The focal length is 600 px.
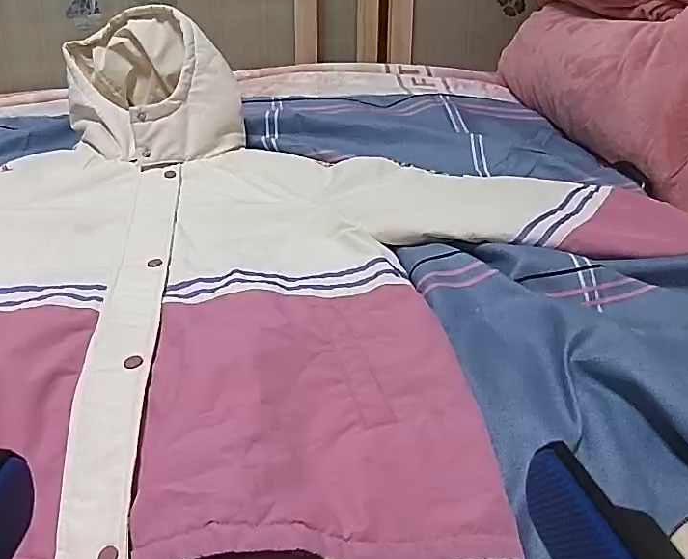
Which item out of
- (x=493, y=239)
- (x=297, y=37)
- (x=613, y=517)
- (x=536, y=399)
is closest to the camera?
(x=613, y=517)

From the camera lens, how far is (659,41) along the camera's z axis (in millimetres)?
784

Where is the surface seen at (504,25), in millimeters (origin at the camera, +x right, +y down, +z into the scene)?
(405, -620, 1333)

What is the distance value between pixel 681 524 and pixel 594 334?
170 mm

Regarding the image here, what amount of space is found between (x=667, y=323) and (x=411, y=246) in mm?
268

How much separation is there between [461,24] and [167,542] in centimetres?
132.5

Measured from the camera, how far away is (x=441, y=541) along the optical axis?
320 mm

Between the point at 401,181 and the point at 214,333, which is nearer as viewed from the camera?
the point at 214,333

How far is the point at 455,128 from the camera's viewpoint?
3.054 feet

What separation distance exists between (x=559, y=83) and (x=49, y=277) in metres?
0.851

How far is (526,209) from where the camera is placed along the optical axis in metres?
0.635

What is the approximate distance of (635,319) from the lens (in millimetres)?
510

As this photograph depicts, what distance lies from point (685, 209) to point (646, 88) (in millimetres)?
185

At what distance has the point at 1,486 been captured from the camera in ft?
0.304

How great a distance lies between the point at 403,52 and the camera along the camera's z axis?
4.344 ft

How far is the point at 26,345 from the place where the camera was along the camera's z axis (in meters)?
0.422

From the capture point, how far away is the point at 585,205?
662 millimetres

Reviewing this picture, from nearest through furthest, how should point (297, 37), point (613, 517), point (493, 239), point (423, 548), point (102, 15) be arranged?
point (613, 517), point (423, 548), point (493, 239), point (102, 15), point (297, 37)

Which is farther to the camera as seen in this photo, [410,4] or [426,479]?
[410,4]

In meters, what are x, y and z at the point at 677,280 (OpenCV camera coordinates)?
(0.360, 0.001, 0.567)

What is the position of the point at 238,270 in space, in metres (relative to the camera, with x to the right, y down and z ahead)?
(-0.097, -0.008, 0.541)

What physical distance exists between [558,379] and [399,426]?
146 millimetres

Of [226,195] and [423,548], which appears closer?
[423,548]
